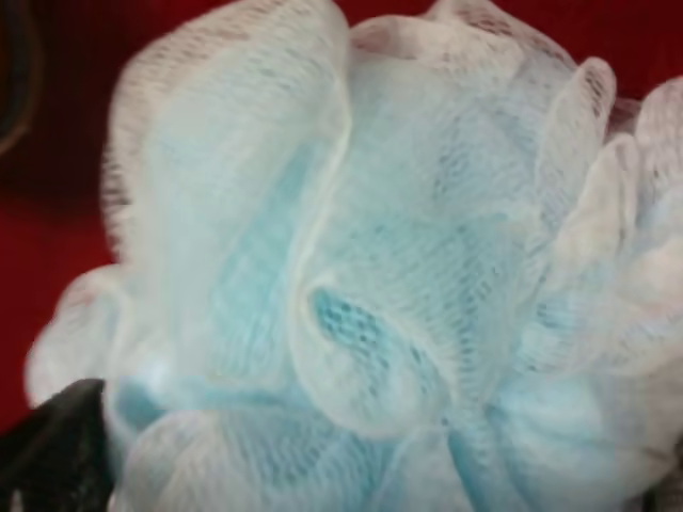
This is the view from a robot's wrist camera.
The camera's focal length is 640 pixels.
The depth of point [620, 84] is 0.171 m.
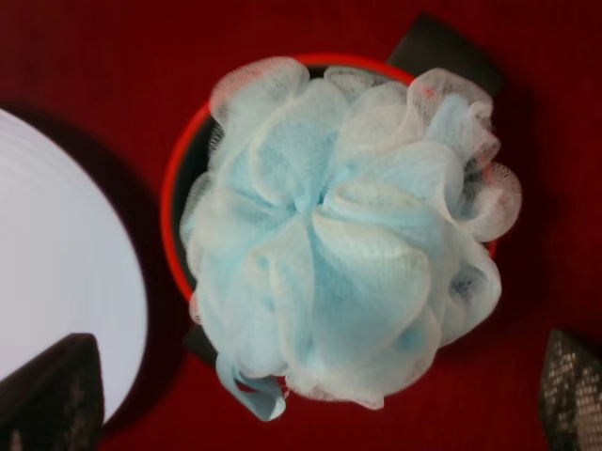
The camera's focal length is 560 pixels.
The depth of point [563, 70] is 0.273 m.
